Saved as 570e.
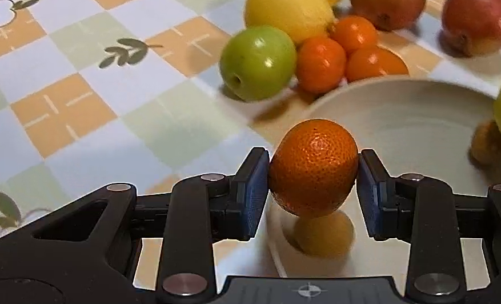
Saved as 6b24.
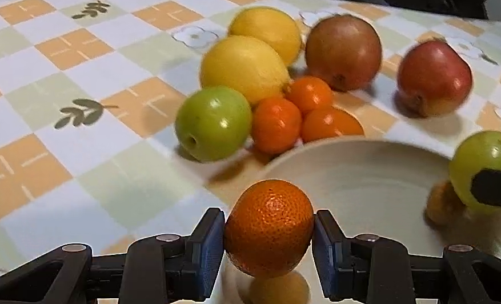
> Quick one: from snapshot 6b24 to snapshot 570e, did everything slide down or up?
Up.
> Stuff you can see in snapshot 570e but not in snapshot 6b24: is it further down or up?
Down.
